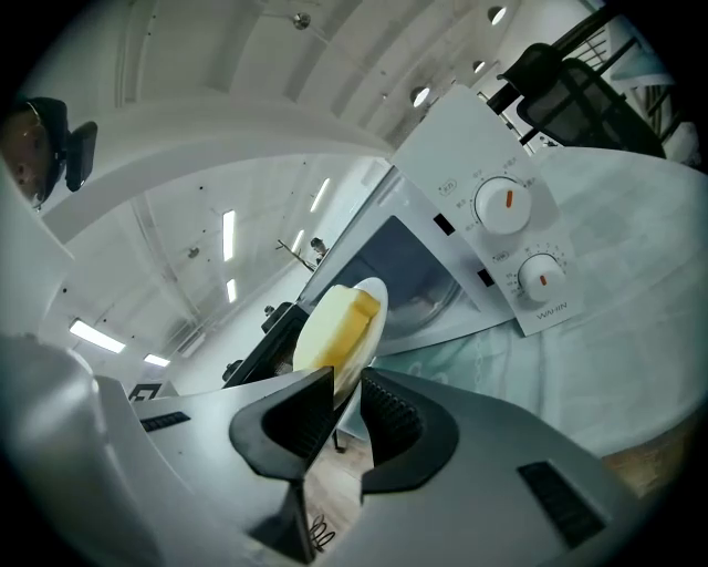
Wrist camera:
From the viewpoint of this photo, the spot at pixel (375, 165) is 414.0 cm away.
The 3D distance between the spot at pixel (375, 165) and the spot at pixel (289, 346) comes to 523.1 cm.
The depth at the spot at pixel (382, 225) is 18.3 cm.
The depth of the spot at pixel (289, 346) is 33.0 cm.
The spot at pixel (474, 270) has a depth from the camera of 16.2 cm.
From the lens, the spot at pixel (367, 186) is about 446.3 cm away.
As for the spot at pixel (427, 316) and the spot at pixel (210, 339), the farther away is the spot at pixel (210, 339).
